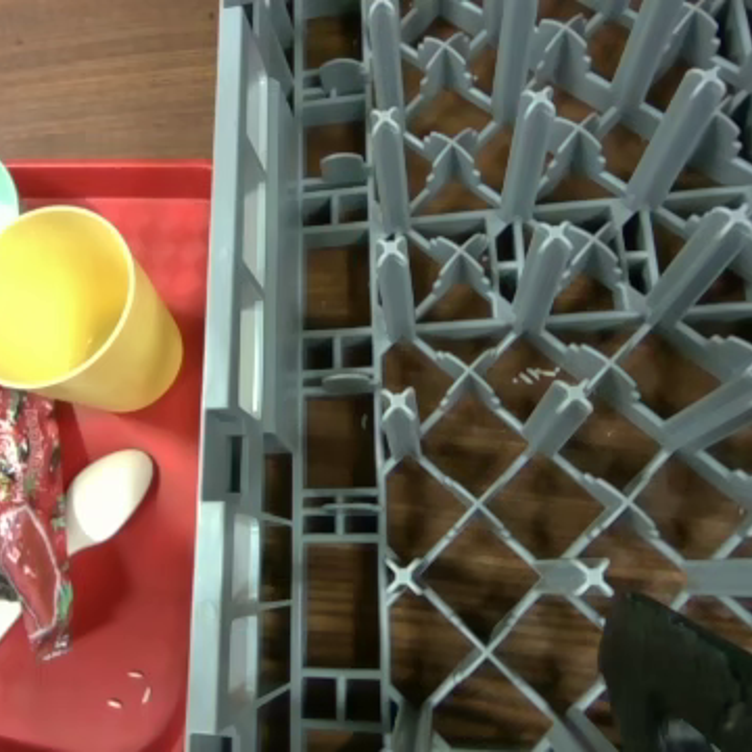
If this photo were rotated 180 degrees, would the cup end up right of centre?
a) yes
b) no
Answer:
a)
Suppose the cup is slid to the right in the camera's view while the gripper stays still. Relative to the gripper, is the cup moving away from it or toward it?
a) toward it
b) away from it
Answer:
a)
